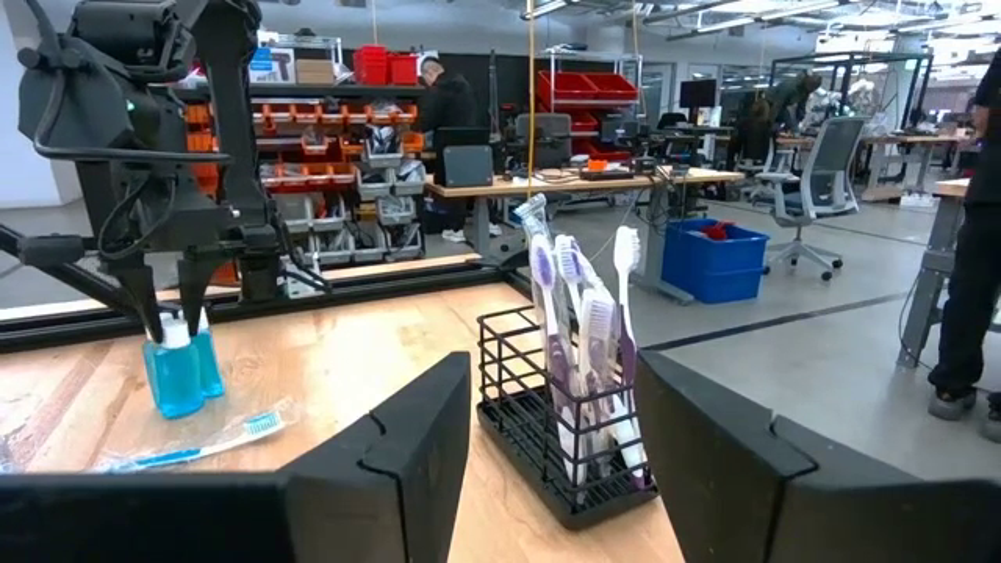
**Counting pixel columns from the left edge, does the blue bottle located at x=172, y=357 come after the middle column?**
No

**If you were aiming the camera, would you swing it right or left to put the blue bottle located at x=172, y=357 dead centre?**
Left

